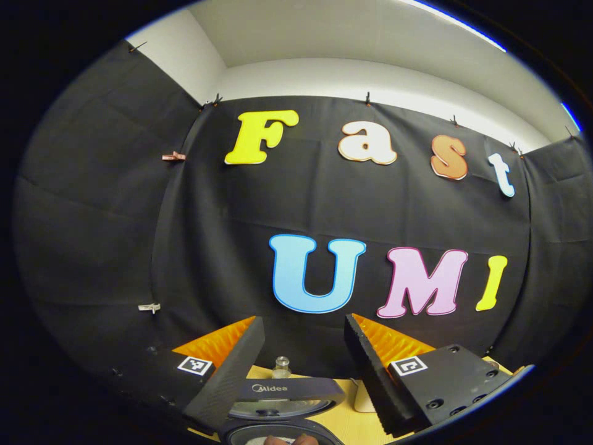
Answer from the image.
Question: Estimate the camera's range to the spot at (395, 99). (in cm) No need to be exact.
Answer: Approximately 77cm.

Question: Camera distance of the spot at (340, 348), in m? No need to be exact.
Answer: Somewhere near 0.58m.

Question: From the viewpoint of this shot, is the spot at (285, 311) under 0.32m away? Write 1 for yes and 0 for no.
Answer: 0

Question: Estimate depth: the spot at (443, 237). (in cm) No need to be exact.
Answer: Roughly 59cm.

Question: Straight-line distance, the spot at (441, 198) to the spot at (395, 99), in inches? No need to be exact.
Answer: Approximately 26in.

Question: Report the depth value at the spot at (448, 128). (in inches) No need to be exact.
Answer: It's 26in away.

